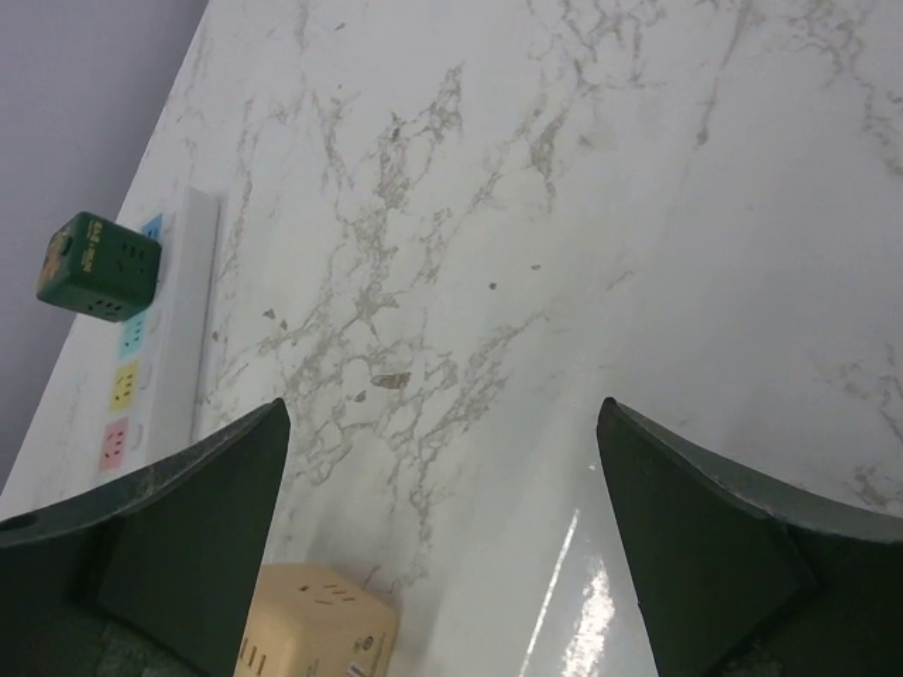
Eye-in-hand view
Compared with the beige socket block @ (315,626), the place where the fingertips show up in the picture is higher.
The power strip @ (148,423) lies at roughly 36 cm from the camera.
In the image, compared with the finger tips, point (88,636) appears lower.
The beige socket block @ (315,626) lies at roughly 20 cm from the camera.
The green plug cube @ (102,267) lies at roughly 38 cm from the camera.
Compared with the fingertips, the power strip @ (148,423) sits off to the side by 19 cm left.
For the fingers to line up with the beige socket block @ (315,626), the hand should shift 5 cm left.
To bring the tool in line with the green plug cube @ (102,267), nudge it left.
